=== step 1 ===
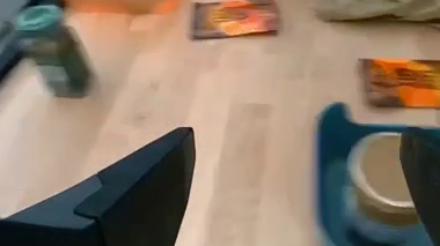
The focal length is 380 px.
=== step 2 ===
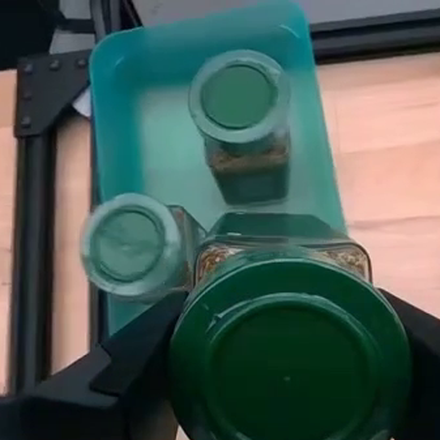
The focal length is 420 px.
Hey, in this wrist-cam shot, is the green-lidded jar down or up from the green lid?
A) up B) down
B) down
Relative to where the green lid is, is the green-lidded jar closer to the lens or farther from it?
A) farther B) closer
B) closer
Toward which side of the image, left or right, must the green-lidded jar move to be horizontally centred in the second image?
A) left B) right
A) left
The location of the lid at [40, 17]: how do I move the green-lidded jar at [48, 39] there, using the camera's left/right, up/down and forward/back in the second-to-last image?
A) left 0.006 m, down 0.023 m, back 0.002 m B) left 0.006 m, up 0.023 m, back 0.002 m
B) left 0.006 m, up 0.023 m, back 0.002 m
